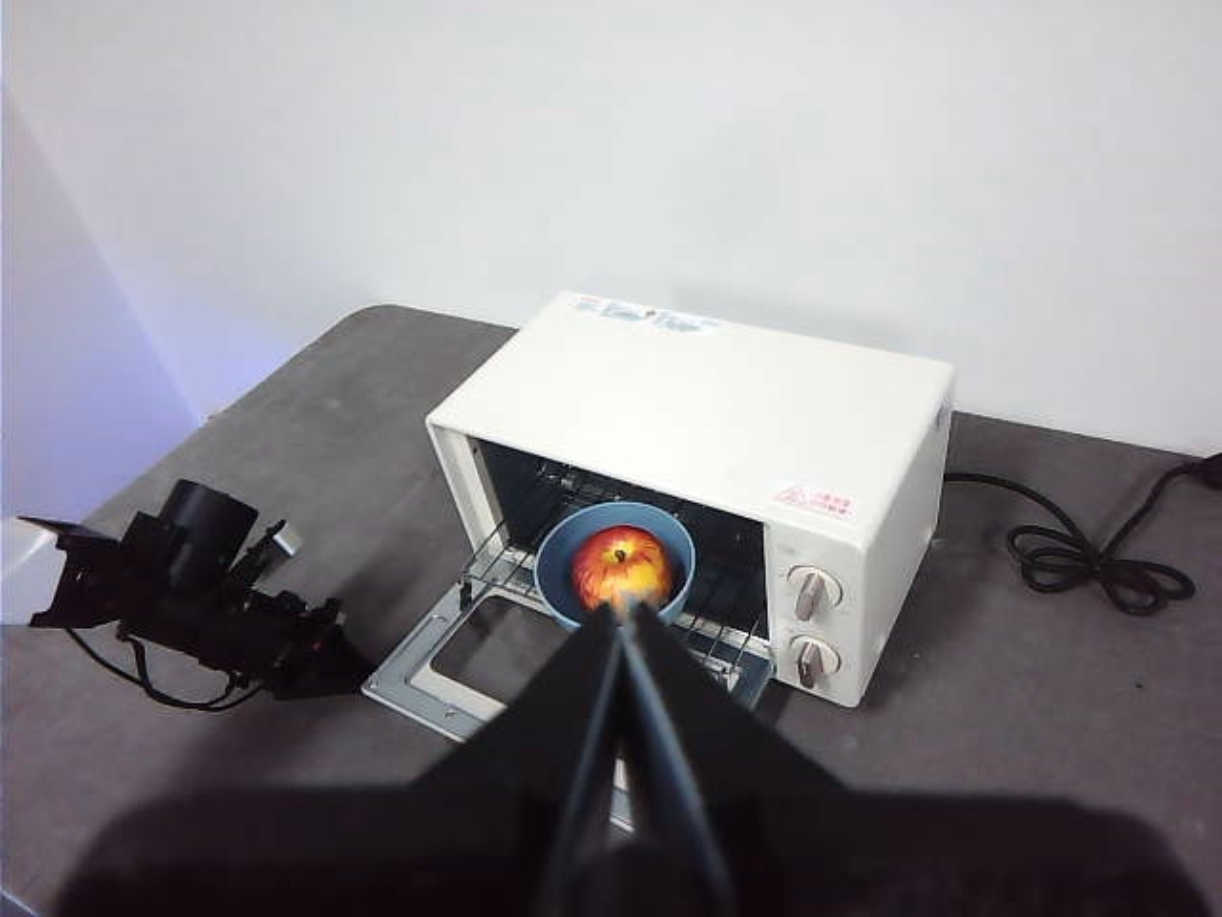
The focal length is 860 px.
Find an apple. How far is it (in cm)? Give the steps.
Location: (621, 564)
Opposite edges: (573, 587), (666, 558)
Span in pixels = √((666 − 573)² + (587 − 558)²) = 97 px
Actual span ≈ 7.3 cm
Depth = focal length × actual span / span in pixels = 860 × 7.3 / 97 = 64.7 cm
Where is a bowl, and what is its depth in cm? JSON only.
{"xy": [554, 564], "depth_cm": 64.7}
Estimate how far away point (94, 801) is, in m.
0.690
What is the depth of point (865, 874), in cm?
5.3
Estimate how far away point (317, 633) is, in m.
0.688
